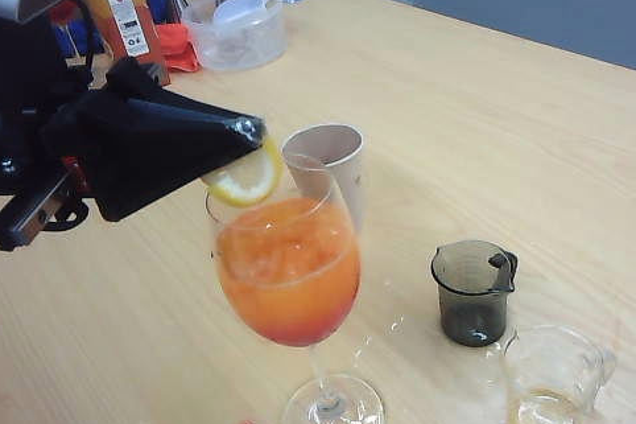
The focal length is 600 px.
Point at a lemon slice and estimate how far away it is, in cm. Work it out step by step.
Location: (243, 182)
Endpoints: (217, 197), (281, 158)
Size in the image = sqrt((281 - 217)**2 + (197 - 158)**2) = 75 px
True size ~ 4.0 cm
Depth = focal length * true size / size in the image = 600 * 4.0 / 75 = 32.0 cm
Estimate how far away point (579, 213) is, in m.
0.560
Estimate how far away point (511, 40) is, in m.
0.876
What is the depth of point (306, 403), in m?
0.435
